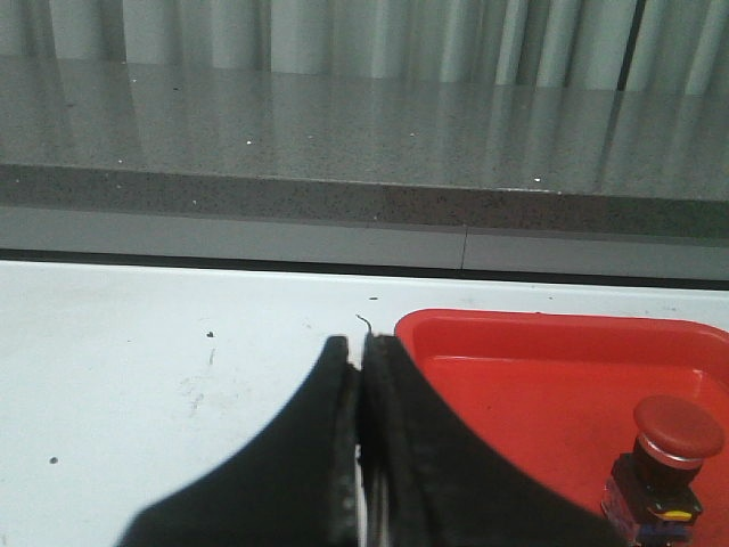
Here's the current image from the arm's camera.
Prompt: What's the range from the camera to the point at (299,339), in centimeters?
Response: Approx. 44.5 centimeters.

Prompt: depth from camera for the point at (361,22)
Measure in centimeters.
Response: Approx. 104.8 centimeters.

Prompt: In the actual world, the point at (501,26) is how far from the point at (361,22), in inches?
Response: Approx. 10.4 inches.

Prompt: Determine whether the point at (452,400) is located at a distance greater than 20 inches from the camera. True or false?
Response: False.

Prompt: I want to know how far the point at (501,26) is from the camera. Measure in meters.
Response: Approx. 1.059 meters.

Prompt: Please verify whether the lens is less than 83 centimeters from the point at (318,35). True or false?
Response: False.

